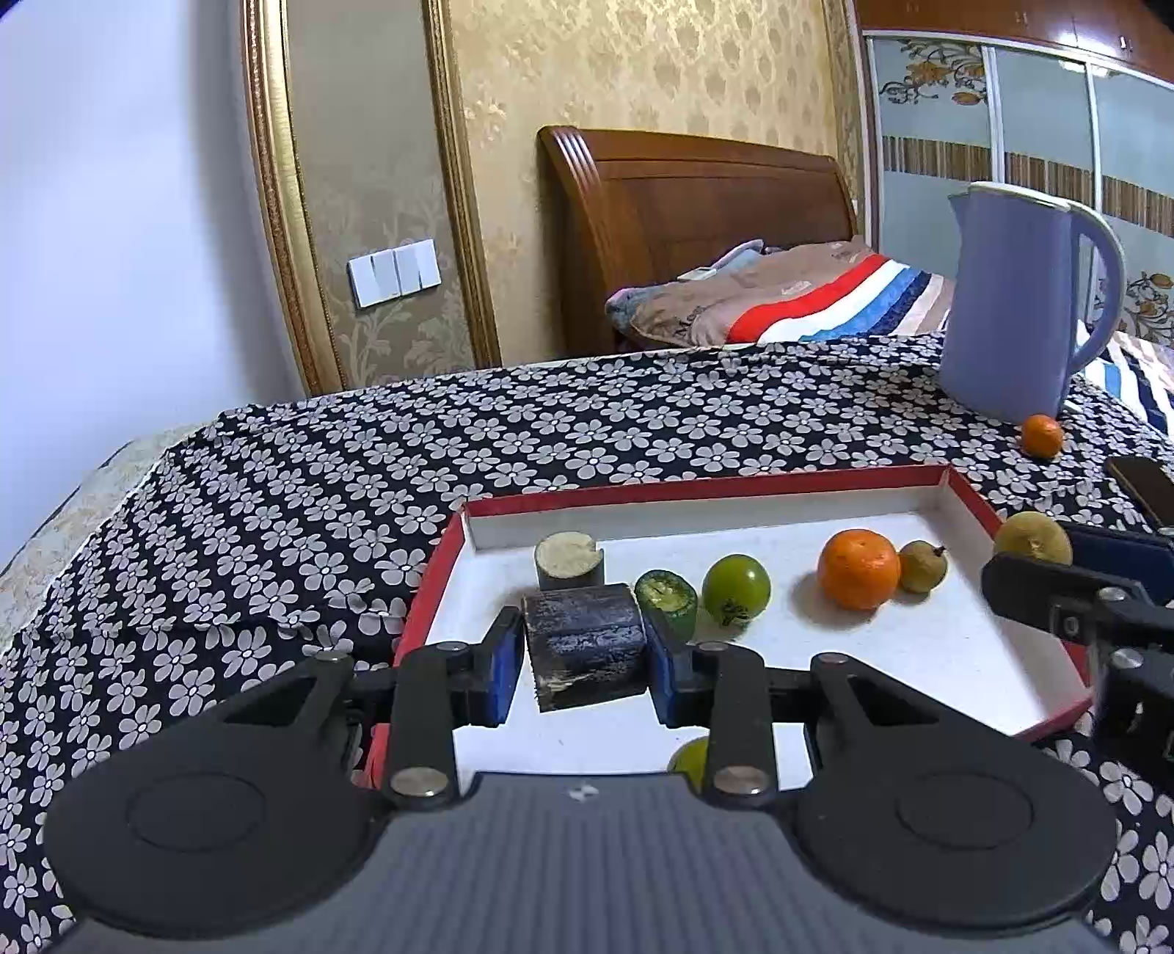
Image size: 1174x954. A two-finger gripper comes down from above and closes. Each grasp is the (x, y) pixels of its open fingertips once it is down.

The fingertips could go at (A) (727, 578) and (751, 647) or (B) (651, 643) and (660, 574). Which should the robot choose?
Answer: A

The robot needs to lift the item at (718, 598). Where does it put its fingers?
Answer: [[655, 613], [808, 604]]

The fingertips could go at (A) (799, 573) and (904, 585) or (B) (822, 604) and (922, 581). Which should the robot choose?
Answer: A

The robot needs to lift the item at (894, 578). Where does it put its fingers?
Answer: [[802, 577], [903, 589]]

